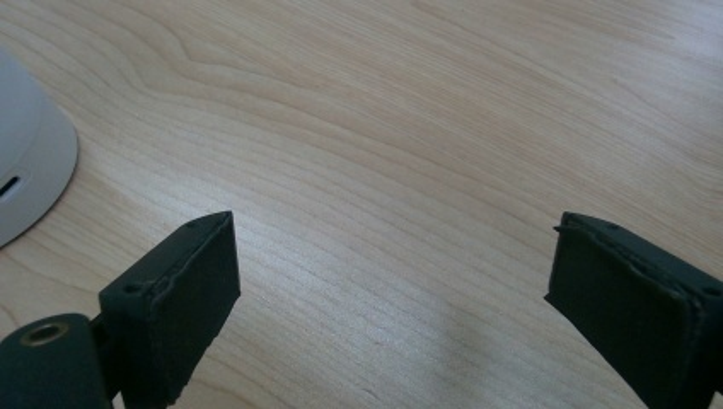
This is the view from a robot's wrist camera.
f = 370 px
Question: So how far away from us is pixel <665, 355> in this picture, in millimeters? Answer in JSON.
Answer: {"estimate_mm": 62}

Question: How far back from the lens is pixel <490, 237>, in millimeters? Answer in JSON.
Answer: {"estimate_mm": 142}

Question: What depth does the camera see pixel <302, 302> at, in millimeters? Answer in JSON.
Answer: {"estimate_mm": 128}

